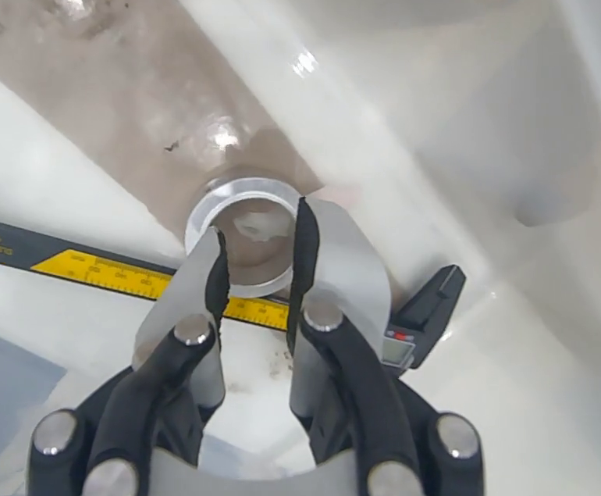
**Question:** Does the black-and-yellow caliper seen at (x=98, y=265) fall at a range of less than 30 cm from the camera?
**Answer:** Yes

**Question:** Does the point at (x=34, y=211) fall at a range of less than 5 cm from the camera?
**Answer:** No

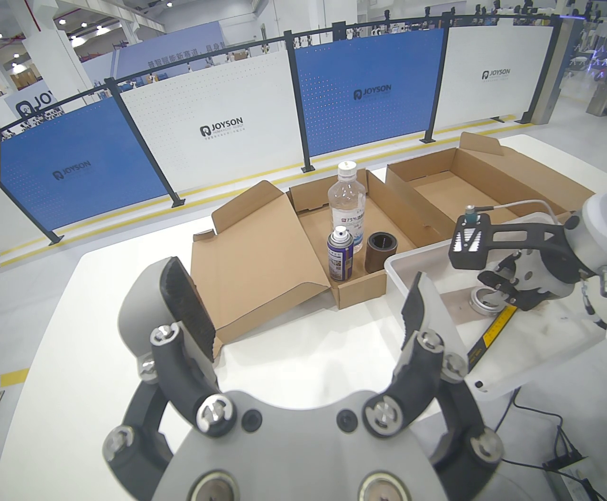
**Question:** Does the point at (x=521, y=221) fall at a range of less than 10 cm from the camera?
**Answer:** No

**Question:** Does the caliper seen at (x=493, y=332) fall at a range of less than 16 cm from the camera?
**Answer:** No

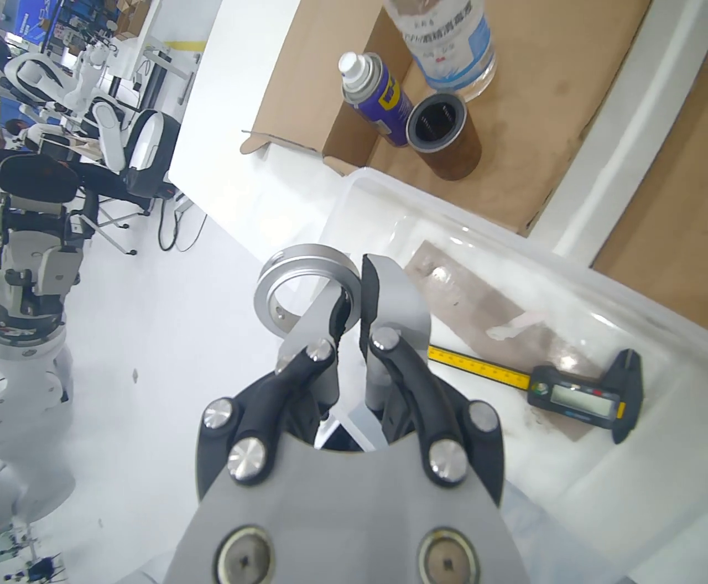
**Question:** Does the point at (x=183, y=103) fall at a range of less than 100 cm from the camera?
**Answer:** No

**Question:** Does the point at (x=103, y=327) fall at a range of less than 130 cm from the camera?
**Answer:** No

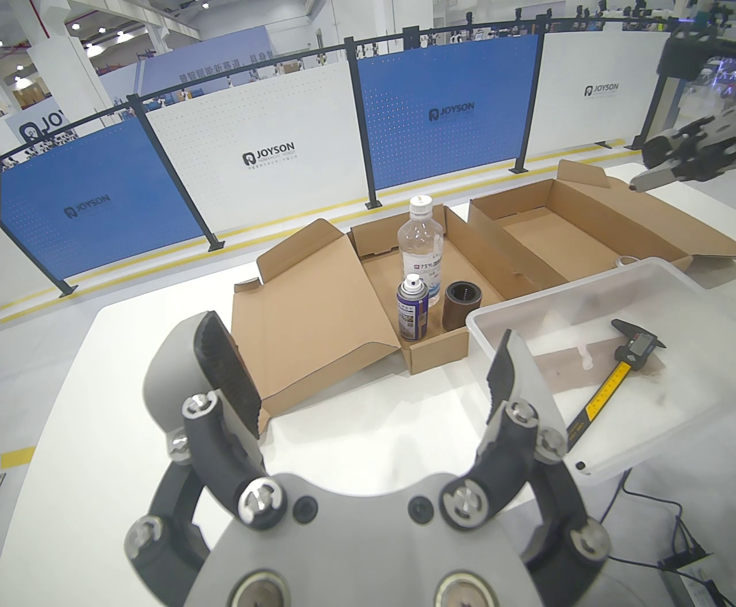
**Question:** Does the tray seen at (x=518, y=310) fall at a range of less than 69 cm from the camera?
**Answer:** Yes

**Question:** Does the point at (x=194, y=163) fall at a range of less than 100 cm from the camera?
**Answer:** No

